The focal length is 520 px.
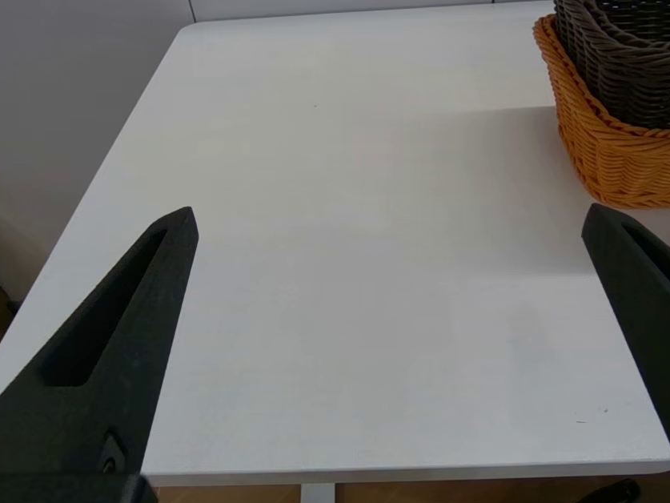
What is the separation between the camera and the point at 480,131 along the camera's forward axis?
0.473m

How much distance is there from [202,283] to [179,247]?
0.872 ft

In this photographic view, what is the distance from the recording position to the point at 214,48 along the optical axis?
627mm

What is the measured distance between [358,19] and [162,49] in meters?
0.280

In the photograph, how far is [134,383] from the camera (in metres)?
0.088

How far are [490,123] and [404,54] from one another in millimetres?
162

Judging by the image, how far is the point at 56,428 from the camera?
6.9 centimetres

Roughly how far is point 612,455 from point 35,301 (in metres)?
0.373

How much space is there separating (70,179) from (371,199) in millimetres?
690

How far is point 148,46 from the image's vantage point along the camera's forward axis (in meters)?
0.722

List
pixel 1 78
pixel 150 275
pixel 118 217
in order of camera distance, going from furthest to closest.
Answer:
pixel 1 78, pixel 118 217, pixel 150 275

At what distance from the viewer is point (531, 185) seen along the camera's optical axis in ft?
1.364

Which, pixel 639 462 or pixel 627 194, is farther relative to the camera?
pixel 627 194

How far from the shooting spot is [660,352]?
9.1 cm

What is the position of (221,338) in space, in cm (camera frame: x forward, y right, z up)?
(33.5, -7.2, -5.5)

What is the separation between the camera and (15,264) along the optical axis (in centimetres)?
108.4

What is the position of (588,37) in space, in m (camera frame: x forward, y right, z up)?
(0.328, 0.167, 0.141)

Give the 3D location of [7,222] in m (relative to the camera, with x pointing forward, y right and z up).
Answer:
(0.992, -0.613, 0.055)

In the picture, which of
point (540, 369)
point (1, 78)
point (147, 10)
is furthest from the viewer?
point (1, 78)

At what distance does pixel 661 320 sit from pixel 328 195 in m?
0.344

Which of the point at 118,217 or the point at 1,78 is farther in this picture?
the point at 1,78

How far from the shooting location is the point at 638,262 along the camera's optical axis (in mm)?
98

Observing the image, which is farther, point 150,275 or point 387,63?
point 387,63
